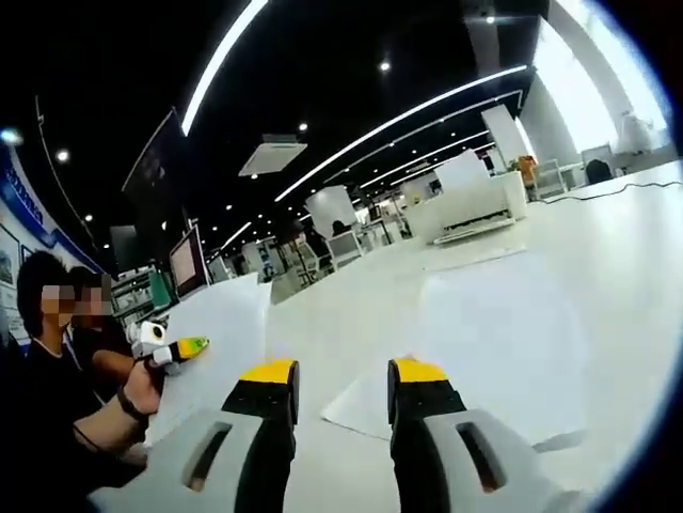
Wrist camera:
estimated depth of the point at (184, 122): 147 cm
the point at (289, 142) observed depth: 296 cm
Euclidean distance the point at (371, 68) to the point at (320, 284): 303 cm
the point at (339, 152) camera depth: 417 cm
